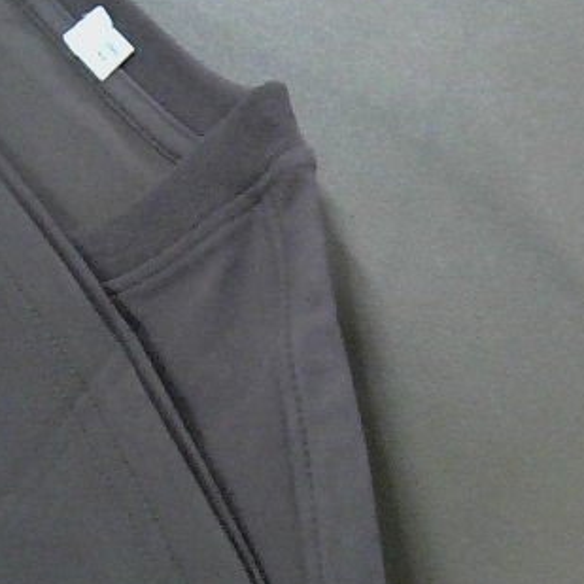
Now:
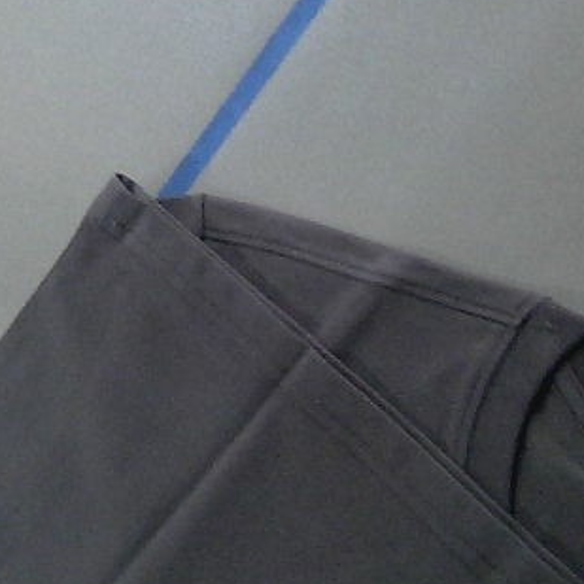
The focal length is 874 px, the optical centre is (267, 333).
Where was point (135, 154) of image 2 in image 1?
out of view
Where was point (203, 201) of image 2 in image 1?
out of view
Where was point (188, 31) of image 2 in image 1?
out of view
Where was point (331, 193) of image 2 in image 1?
out of view
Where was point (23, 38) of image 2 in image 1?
out of view
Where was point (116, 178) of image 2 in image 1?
out of view
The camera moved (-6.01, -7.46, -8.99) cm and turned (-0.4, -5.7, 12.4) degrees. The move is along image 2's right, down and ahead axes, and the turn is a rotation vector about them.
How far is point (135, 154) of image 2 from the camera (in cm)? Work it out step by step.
Same point in image 1: out of view, so can't triangulate
Estimated depth ≈ 36.0 cm
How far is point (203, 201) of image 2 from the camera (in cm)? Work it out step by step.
Same point in image 1: out of view, so can't triangulate
Estimated depth ≈ 34.8 cm
